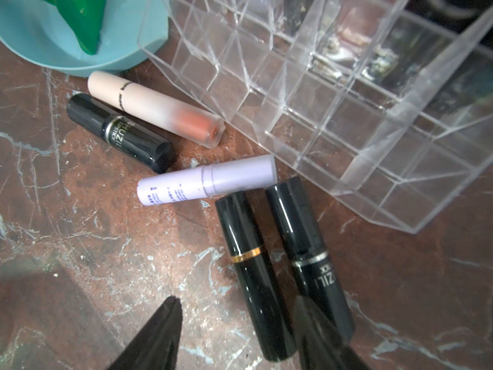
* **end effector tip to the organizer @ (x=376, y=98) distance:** 114 mm.
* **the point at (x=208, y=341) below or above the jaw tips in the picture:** Below.
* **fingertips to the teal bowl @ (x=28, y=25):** 240 mm.
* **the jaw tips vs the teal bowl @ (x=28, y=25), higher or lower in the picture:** Lower.
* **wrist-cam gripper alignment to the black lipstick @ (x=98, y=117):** Left 87 mm / up 66 mm.
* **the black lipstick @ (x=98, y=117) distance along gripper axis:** 70 mm.
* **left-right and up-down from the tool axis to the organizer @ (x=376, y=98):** Right 68 mm / up 78 mm.
